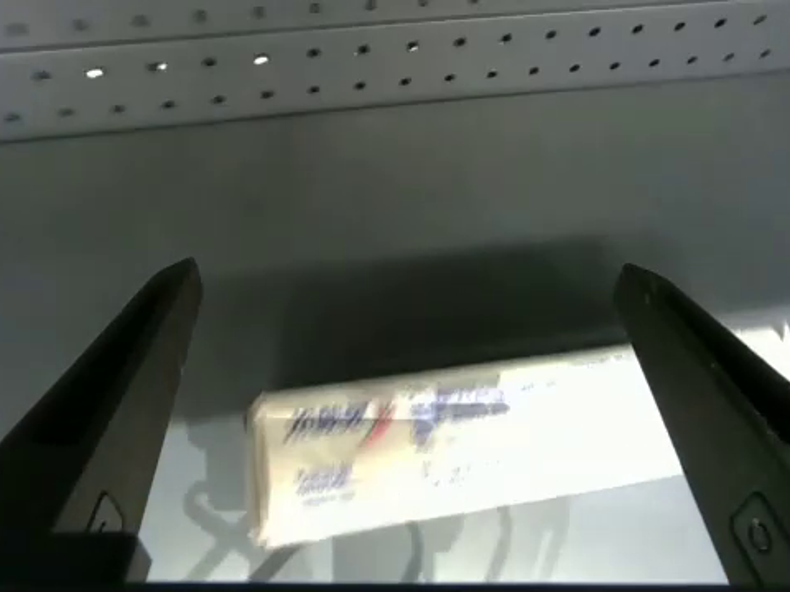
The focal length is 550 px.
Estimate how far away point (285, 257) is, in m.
0.26
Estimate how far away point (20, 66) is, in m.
0.25
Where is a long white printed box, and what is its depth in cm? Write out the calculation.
Position in the image: (384, 451)
Edge pixels: (445, 370), (469, 511)
Span in the image = √((469 - 445)² + (511 - 370)²) = 143 px
Physical span ≈ 4.6 cm
Depth = focal length × physical span / span in the image = 550 × 4.6 / 143 = 17.7 cm
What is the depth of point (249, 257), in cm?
26.2
